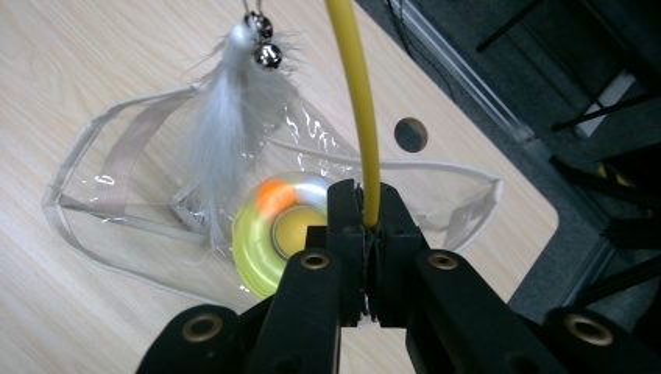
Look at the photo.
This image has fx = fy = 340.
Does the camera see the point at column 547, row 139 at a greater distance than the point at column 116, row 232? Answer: yes
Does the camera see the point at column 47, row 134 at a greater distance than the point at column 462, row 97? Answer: no
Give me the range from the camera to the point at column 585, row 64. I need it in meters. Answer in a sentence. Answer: The distance from the camera to the point at column 585, row 64 is 1.36 m.
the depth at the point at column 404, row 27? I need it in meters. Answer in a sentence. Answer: Measured from the camera, the point at column 404, row 27 is 1.21 m away.
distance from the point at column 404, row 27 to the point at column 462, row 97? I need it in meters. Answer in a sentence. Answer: The point at column 404, row 27 and the point at column 462, row 97 are 0.33 m apart.
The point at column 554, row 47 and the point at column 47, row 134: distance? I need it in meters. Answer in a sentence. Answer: distance from the point at column 554, row 47 to the point at column 47, row 134 is roughly 1.63 m
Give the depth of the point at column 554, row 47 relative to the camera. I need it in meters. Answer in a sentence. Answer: From the look of it, the point at column 554, row 47 is 1.34 m from the camera.
